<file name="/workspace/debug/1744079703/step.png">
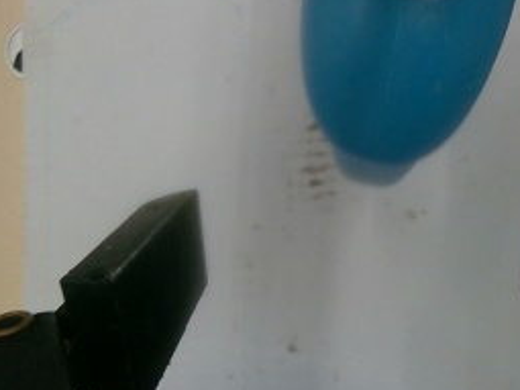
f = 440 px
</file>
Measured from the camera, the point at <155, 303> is 8.4 cm away.
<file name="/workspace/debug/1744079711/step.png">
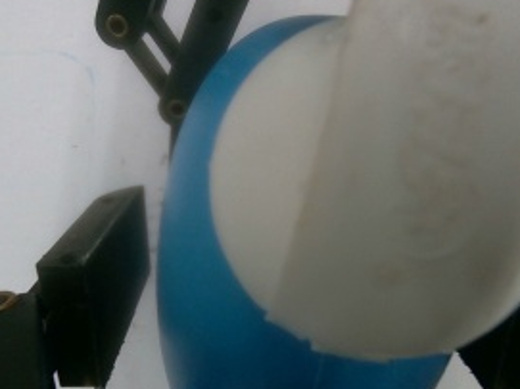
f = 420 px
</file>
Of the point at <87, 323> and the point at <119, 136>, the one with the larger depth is the point at <119, 136>.
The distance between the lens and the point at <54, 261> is 6.8 cm.
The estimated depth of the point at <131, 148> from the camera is 30.9 cm.
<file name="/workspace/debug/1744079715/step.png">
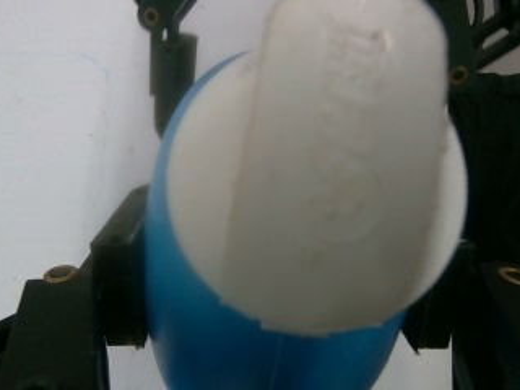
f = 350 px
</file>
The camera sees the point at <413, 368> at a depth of 29.3 cm.
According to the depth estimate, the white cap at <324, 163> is 6.2 cm from the camera.
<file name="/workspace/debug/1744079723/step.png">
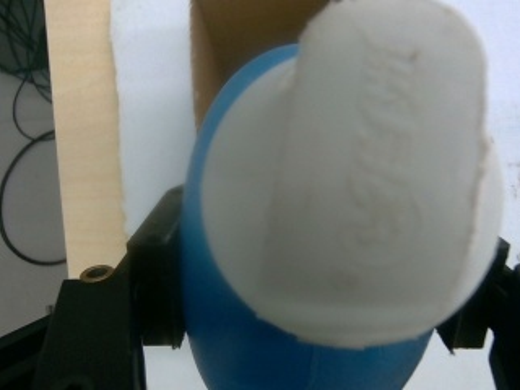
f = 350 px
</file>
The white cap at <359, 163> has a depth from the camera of 6.2 cm.
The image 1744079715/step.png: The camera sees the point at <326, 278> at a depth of 6.9 cm.
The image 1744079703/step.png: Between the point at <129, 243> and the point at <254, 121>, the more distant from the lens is the point at <254, 121>.
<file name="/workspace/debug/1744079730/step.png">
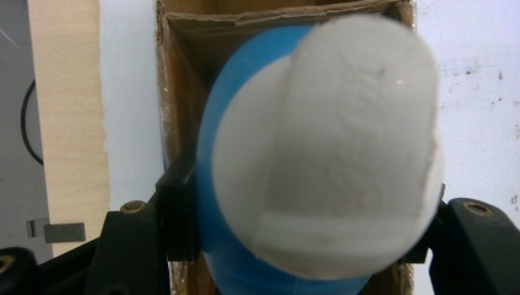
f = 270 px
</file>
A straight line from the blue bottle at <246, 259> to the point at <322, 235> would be 2.4 cm long.
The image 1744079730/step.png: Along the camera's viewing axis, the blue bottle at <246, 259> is 7.6 cm out.
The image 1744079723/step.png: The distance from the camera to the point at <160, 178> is 37.1 cm.
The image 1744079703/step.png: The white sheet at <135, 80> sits 40.4 cm from the camera.
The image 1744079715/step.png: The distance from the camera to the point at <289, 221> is 6.6 cm.
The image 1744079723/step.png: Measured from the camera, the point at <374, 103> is 6.3 cm away.
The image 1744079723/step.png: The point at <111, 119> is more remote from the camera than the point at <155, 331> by 29.8 cm.
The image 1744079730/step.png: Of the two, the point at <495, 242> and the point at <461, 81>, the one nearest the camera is the point at <495, 242>.
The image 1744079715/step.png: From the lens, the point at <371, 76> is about 6.3 cm away.
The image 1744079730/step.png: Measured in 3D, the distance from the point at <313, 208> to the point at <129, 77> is 25.0 cm.
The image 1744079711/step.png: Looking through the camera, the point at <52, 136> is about 30.9 cm away.
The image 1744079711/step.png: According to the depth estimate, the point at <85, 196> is 30.2 cm from the camera.
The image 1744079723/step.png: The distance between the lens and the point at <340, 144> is 6.2 cm.
